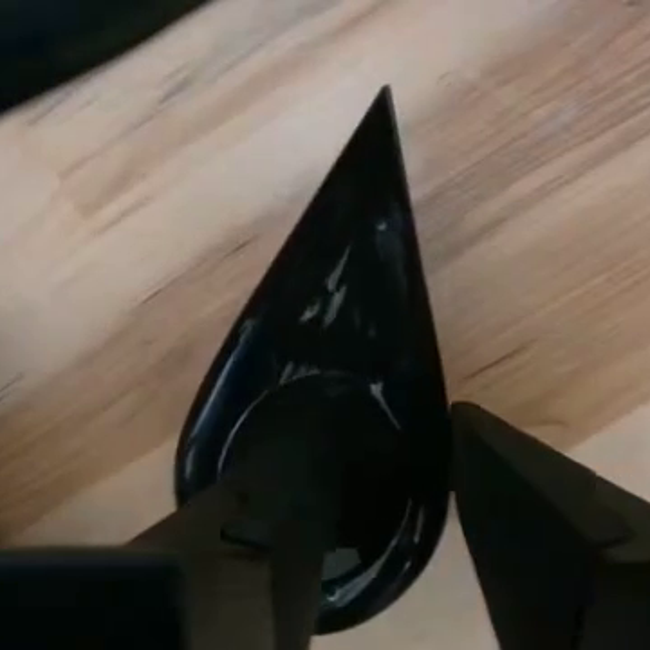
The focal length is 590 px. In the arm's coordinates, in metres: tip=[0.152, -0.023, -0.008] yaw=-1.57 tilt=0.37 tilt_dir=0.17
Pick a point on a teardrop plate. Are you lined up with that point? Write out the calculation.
Teardrop plate: at (345, 343)
Spot straight below the gripper: (393, 432)
Error right in the image ≈ -0.008 m
Error up in the image ≈ 0.017 m
Image right, in the arm's axes = (cos(yaw), sin(yaw)) = (cos(-1.57), sin(-1.57)) = (0.001, -1.000)
Image up, in the arm's axes = (-sin(yaw), cos(yaw)) = (1.000, 0.001)
Move = error right × image right + error up × image up = -0.008 × (0.001, -1.000) + 0.017 × (1.000, 0.001) = (0.017, 0.008) m
Target = tip + move = (0.152, -0.023) + (0.017, 0.008) = (0.169, -0.015) m
Length of the move = √(0.017² + 0.008²) = 0.019 m
Lined up (within 0.02 m)? 0.019 < 0.02, so yes
